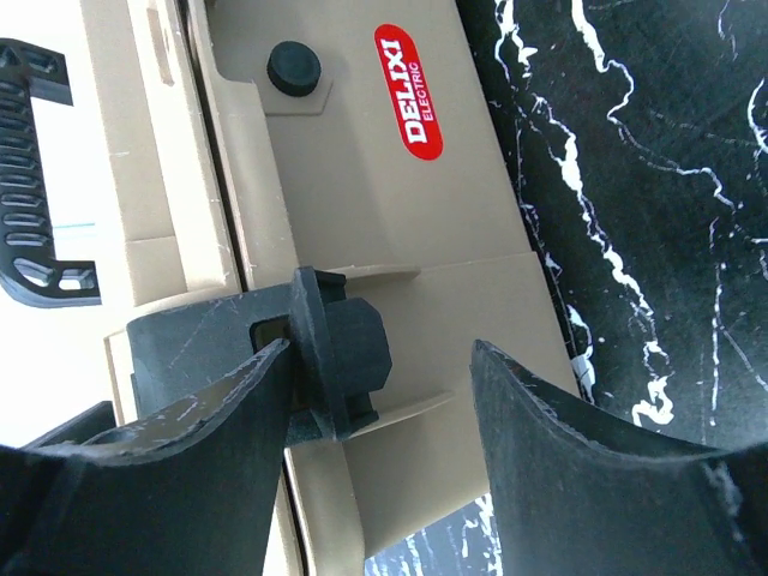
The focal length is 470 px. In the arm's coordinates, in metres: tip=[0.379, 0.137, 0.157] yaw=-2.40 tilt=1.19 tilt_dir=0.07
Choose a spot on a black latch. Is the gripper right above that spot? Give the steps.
Black latch: pixel (342, 348)
Where the gripper would land: (383, 354)
Offset right in the picture ≈ 0.000 m
Offset up in the picture ≈ 0.005 m
Picture right, in the arm's axes = (cos(yaw), sin(yaw)) = (cos(-2.40), sin(-2.40)) = (-0.737, -0.675)
Picture up, in the arm's axes = (-sin(yaw), cos(yaw)) = (0.675, -0.737)
Move = offset right · picture right + offset up · picture up = 0.000 · (-0.737, -0.675) + 0.005 · (0.675, -0.737) = (0.003, -0.004) m
New position = tip + move = (0.379, 0.137) + (0.003, -0.004) = (0.382, 0.133) m
Length of the move = √(0.003² + (-0.004)²) = 0.005 m
Lined up (within 0.02 m)? 0.005 < 0.02, so yes
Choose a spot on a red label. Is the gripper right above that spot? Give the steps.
Red label: pixel (408, 90)
Where the gripper would land: (383, 354)
Offset right in the picture ≈ -0.104 m, after correcting for the viewing angle (in raw pixels, the point is right of the landing spot)
Offset up in the picture ≈ 0.097 m
Picture right, in the arm's axes = (cos(yaw), sin(yaw)) = (cos(-2.40), sin(-2.40)) = (-0.737, -0.675)
Picture up, in the arm's axes = (-sin(yaw), cos(yaw)) = (0.675, -0.737)
Move = offset right · picture right + offset up · picture up = -0.104 · (-0.737, -0.675) + 0.097 · (0.675, -0.737) = (0.142, -0.001) m
New position = tip + move = (0.379, 0.137) + (0.142, -0.001) = (0.521, 0.136) m
Length of the move = √(0.142² + (-0.001)²) = 0.142 m
Lined up (within 0.02 m)? 0.142 ≥ 0.02, so no
